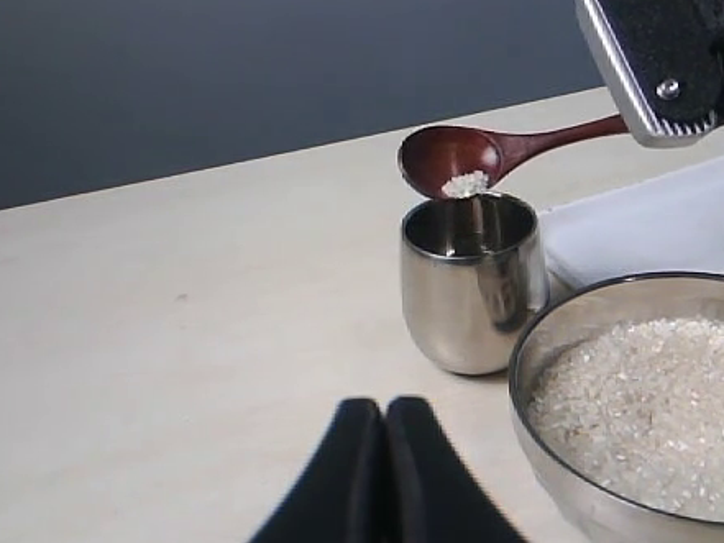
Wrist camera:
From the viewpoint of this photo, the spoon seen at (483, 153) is 17.6 in away.
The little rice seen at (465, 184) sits 17.2 in from the camera.
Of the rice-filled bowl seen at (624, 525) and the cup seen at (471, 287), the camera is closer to the rice-filled bowl.
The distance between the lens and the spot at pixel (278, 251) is 22.9 in.
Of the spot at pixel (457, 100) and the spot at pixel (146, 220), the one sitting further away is the spot at pixel (457, 100).
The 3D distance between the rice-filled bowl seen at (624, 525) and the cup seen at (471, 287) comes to 5.7 in.
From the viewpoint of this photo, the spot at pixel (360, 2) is 37.7 in away.
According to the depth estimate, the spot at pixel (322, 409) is 16.9 in from the camera.
